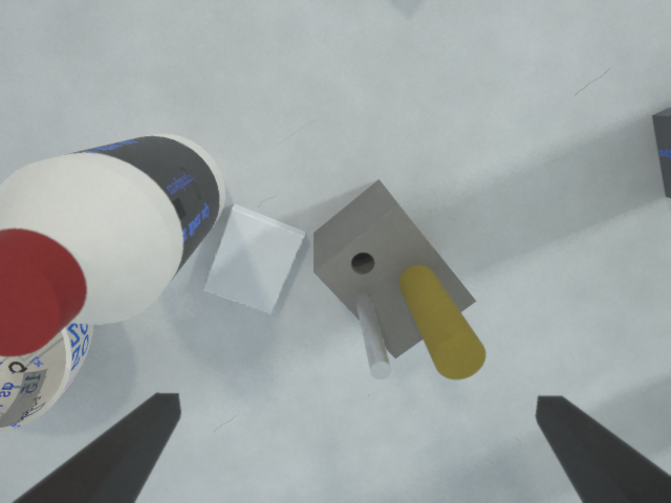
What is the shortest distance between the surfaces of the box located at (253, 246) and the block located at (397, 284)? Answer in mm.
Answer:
5
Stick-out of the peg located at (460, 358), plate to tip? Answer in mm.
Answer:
58
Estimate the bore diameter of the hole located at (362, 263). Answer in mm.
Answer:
10
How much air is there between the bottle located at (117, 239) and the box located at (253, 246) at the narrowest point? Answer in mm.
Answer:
5
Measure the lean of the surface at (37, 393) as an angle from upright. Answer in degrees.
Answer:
12
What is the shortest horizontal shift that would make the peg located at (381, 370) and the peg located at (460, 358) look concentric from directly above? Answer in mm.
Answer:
25
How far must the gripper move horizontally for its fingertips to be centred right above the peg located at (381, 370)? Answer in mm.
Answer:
16
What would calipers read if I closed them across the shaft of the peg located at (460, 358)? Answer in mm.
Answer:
17
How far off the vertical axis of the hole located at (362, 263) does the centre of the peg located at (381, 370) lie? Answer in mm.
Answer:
17
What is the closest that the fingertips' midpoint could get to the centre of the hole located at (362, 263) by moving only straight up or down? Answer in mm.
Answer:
12
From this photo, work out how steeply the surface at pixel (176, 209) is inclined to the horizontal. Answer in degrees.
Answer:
89
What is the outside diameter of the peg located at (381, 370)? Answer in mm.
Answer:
7
